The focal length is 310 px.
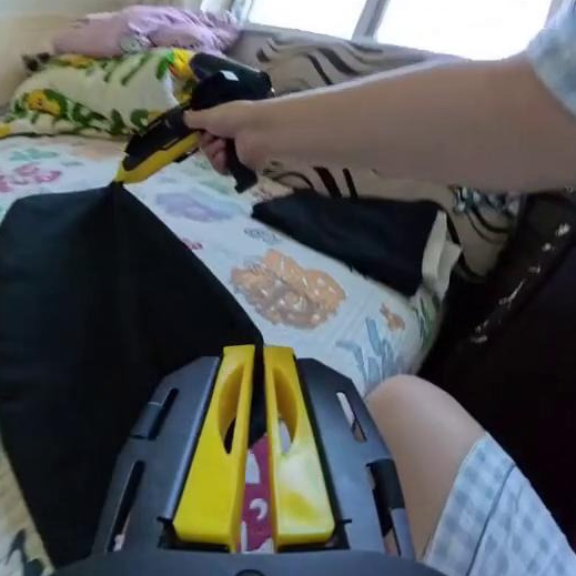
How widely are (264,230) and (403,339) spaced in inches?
12.37

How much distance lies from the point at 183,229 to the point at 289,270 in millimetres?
186

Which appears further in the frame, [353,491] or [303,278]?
[303,278]

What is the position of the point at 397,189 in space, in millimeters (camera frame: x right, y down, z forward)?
(278, -254, 760)

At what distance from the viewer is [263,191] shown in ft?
2.63

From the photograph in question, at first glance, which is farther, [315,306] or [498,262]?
[498,262]

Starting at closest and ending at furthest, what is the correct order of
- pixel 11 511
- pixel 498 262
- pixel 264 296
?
pixel 11 511
pixel 264 296
pixel 498 262

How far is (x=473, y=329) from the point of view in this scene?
1.768 feet

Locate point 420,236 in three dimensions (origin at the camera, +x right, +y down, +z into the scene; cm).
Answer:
(28.0, -11.4, 63.8)

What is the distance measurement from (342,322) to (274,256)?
0.16 metres

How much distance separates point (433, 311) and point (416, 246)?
0.445 ft

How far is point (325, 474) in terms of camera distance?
67 mm

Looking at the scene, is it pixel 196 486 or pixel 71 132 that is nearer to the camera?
pixel 196 486

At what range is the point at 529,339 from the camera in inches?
16.11

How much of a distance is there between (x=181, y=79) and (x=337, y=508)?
1116 millimetres

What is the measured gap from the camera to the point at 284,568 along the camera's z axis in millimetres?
40

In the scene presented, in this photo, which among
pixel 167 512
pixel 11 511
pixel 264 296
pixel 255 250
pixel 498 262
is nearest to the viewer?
pixel 167 512

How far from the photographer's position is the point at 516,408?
0.40 meters

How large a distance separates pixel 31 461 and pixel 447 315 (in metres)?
0.76

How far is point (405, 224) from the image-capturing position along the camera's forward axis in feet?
2.14

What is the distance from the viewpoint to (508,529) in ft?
0.48

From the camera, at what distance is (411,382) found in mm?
304

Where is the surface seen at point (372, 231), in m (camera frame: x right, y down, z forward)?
(0.173, -0.119, 0.634)
